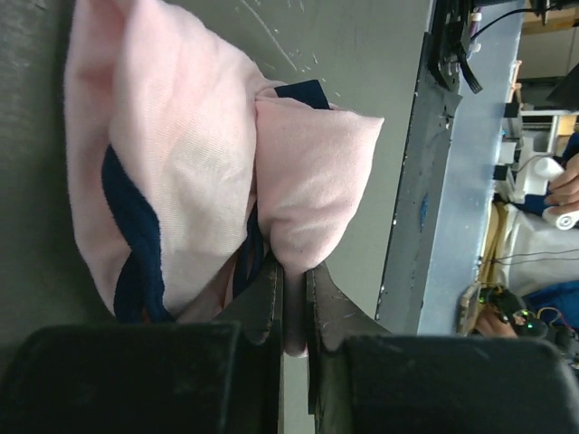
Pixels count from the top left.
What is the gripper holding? a pink cloth item with navy trim
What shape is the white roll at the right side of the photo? cylindrical
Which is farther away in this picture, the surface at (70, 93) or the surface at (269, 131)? surface at (269, 131)
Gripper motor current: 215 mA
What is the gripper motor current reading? The gripper motor current is 215 mA.
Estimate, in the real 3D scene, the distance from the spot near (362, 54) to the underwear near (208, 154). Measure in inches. 5.5
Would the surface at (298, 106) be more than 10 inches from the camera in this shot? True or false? False
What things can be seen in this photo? pink and navy fabric, black gripper fingers, dark grey surface, grey metal rail, white roll, cables, a person's hand
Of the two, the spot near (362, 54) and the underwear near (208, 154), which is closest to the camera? underwear
